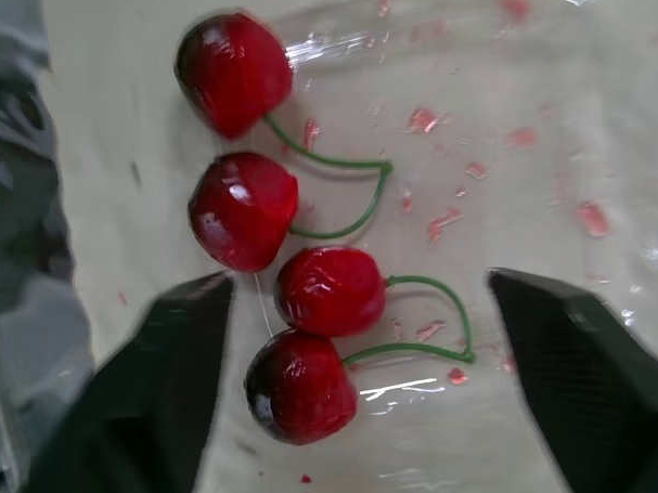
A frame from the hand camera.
Query: Looking at this photo, what's the depth of the cherry pairs near (332, 292)? Round it. Reply in plain English.
Result: Depth: 11 cm.
Query: Of the point at (221, 78) and the point at (418, 353), is the latter farther from the camera?
Result: Yes
Query: What's the depth to the point at (378, 429)? Round it. Reply in plain English.
Result: 13 cm, roughly.
Query: the depth at the point at (576, 484)? Round it. Reply in plain English.
Result: Roughly 7 cm.
Query: I'd like the distance from the camera to the point at (462, 155). Round it. Reply in plain English.
Result: The camera is 13 cm from the point at (462, 155).
Query: Which one is less deep in the scene, the point at (48, 366) or the point at (267, 375)? Reply in plain English.
Result: The nearer one is the point at (267, 375).
Query: What's the distance between the cherry pairs near (332, 292) and the point at (48, 366)? Round it. Reply in plain English.
Result: Straight line: 10 cm.
